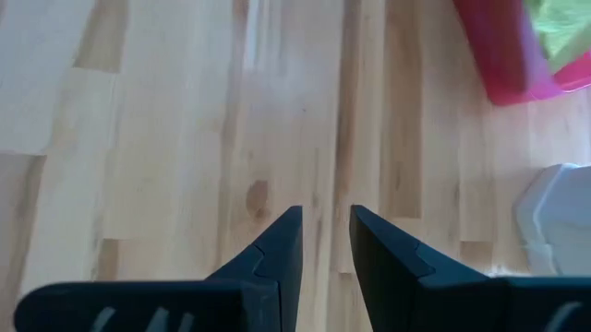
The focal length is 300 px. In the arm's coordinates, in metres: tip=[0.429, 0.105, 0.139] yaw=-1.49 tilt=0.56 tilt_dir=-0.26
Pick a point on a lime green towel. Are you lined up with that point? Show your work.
Lime green towel: pixel (560, 17)
Spot straight below the gripper: (275, 216)
Gap right in the image: about 0.270 m
Gap up in the image: about 0.194 m
Image right, in the arm's axes = (cos(yaw), sin(yaw)) = (cos(-1.49), sin(-1.49)) = (0.081, -0.997)
Image up, in the arm's axes = (-sin(yaw), cos(yaw)) = (0.997, 0.081)
Move = gap right * image right + gap up * image up = 0.270 * (0.081, -0.997) + 0.194 * (0.997, 0.081) = (0.215, -0.253) m
Goal = tip + move = (0.429, 0.105) + (0.215, -0.253) = (0.644, -0.148) m
Distance to move = sqrt(0.215^2 + (-0.253)^2) = 0.332 m
Lined up (within 0.02 m)? 0.332 >= 0.02, so no
